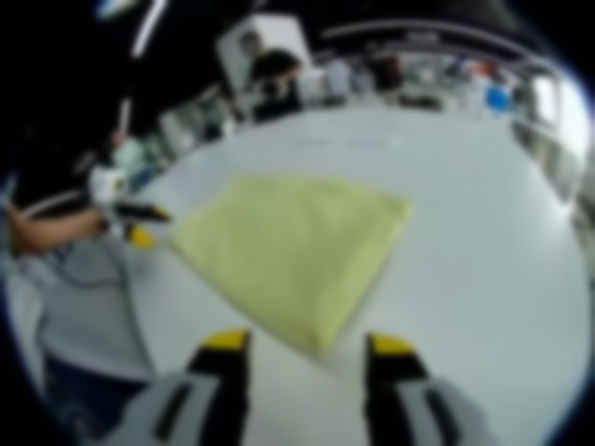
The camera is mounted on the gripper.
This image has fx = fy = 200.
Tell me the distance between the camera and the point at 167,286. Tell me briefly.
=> 23.6 cm.
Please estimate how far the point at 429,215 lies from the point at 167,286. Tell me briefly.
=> Roughly 37.2 cm.
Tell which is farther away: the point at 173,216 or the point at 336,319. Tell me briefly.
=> I think the point at 173,216.
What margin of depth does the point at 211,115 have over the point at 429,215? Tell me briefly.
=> The gap is 404.4 cm.
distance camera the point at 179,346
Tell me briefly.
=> Close to 16.2 cm.
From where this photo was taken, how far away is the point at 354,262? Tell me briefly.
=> Looks like 18.3 cm.
